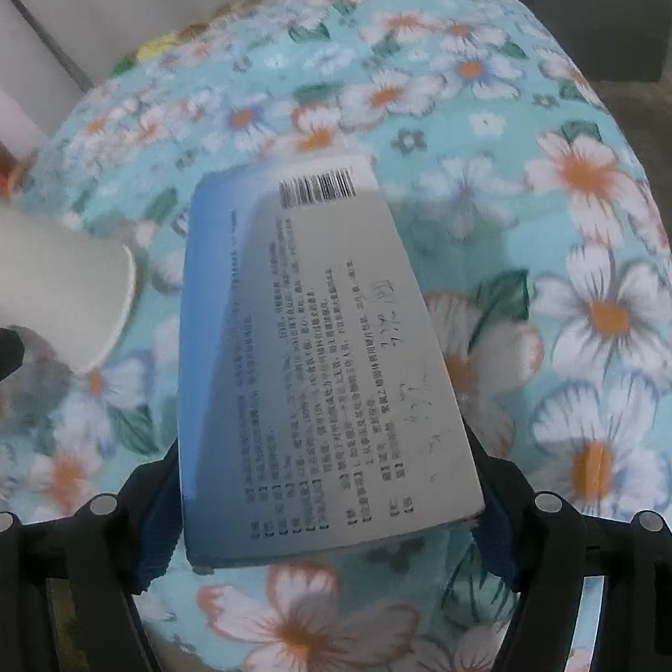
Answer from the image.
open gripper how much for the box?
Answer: I'd put it at 2.7 inches.
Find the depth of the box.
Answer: It's 3.9 inches away.
